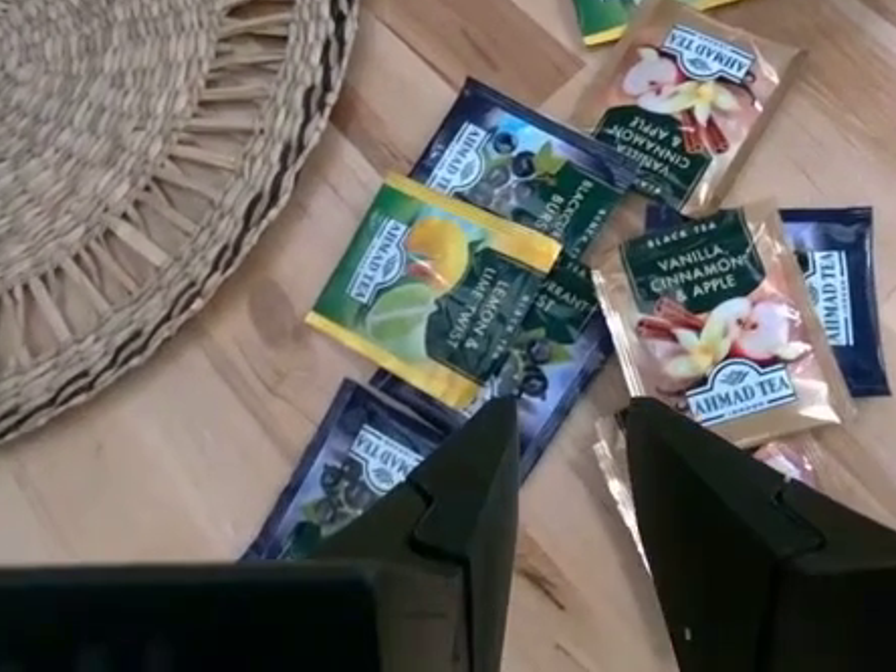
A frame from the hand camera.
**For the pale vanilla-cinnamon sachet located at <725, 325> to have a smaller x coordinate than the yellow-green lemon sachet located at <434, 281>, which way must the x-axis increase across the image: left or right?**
left

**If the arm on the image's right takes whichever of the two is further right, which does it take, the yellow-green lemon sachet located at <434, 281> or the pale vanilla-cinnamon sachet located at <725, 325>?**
the pale vanilla-cinnamon sachet

